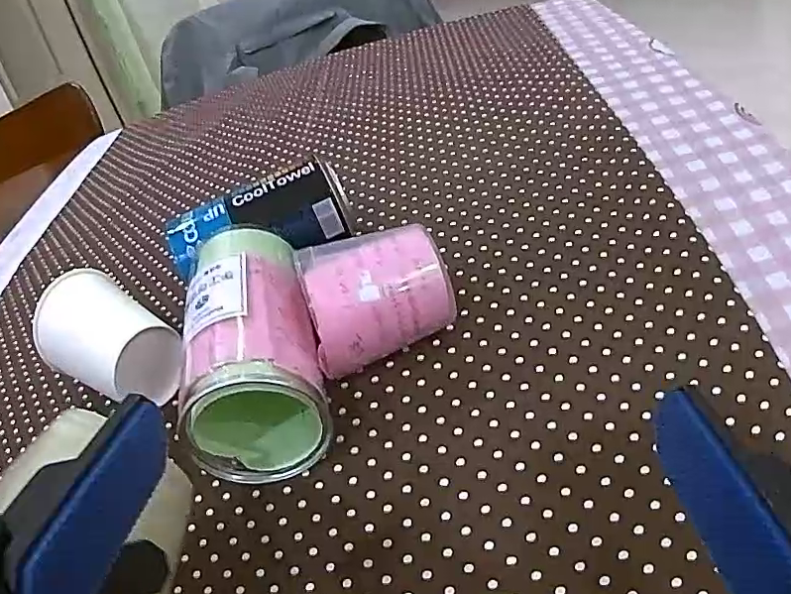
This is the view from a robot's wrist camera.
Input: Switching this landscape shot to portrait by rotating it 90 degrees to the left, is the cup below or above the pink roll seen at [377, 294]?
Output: below
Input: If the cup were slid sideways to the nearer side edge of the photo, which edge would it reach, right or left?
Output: left
